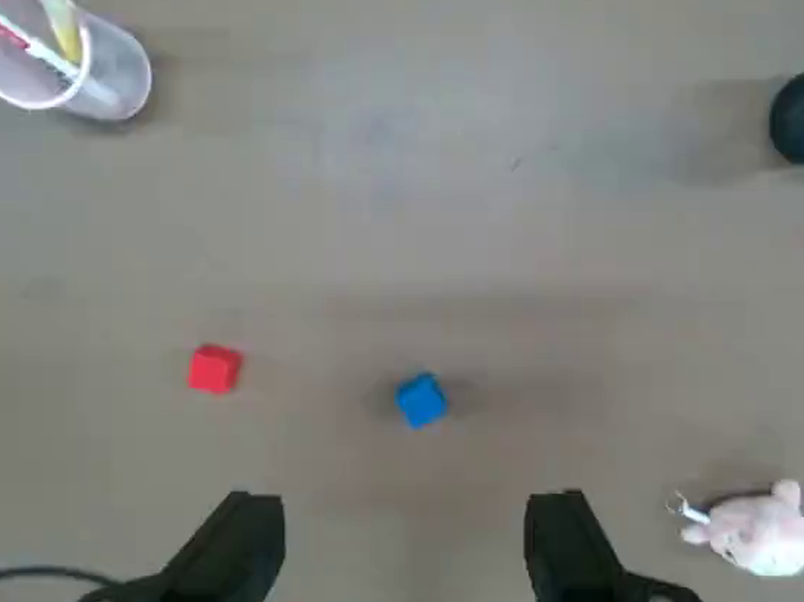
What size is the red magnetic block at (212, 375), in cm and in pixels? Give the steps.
Real span ≈ 4.5 cm
Endpoints: (208, 392), (220, 346)
Span in the image = sqrt((220 - 208)^2 + (392 - 346)^2) = 48 px
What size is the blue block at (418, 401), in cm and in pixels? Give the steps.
Real span ≈ 4.3 cm
Endpoints: (401, 411), (442, 390)
Span in the image = sqrt((442 - 401)^2 + (411 - 390)^2) = 46 px
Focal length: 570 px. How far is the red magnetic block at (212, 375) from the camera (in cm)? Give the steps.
Depth = focal length * real span / span in the image = 570 * 4.5 / 48 = 53.4 cm
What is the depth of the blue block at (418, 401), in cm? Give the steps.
Depth = focal length * real span / span in the image = 570 * 4.3 / 46 = 53.3 cm
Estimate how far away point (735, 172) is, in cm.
52.7
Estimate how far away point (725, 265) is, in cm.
54.5
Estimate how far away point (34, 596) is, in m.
0.618
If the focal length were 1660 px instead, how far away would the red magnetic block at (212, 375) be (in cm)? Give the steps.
Depth = focal length * real span / span in the image = 1660 * 4.5 / 48 = 155.6 cm
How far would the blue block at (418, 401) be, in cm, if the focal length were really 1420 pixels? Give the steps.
Depth = focal length * real span / span in the image = 1420 * 4.3 / 46 = 132.7 cm
